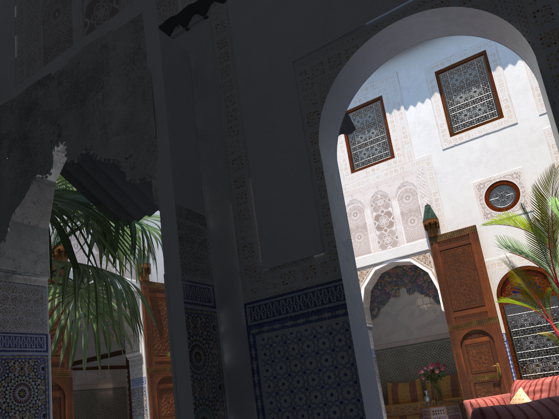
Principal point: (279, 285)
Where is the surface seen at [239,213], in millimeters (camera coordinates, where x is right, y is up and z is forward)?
(-160, 285, 1905)

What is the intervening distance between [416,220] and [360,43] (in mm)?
4772

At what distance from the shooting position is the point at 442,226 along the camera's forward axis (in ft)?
19.9

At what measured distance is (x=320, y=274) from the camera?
1686mm

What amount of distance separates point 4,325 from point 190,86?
141 centimetres

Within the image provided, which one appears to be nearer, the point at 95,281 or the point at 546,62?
the point at 546,62

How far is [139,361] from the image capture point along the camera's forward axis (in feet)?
19.8

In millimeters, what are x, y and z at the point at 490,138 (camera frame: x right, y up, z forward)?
(2609, 1808, 5913)

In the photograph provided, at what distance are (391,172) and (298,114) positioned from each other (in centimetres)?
500

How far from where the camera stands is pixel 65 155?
2.07 m

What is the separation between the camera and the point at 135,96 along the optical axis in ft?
6.17

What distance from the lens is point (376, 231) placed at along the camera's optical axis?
6510 millimetres

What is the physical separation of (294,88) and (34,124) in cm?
125

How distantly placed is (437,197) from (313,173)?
485cm

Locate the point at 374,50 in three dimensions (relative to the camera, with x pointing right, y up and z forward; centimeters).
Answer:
(32, 78, 159)

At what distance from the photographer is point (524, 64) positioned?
229 inches

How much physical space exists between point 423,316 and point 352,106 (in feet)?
12.2

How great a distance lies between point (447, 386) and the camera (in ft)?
25.4

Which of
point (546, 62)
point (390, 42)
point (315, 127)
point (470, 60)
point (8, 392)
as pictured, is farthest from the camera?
point (470, 60)

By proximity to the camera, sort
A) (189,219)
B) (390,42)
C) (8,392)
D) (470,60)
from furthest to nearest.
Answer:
(470,60)
(8,392)
(189,219)
(390,42)

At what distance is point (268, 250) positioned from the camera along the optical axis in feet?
5.92

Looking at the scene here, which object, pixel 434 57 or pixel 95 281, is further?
pixel 434 57
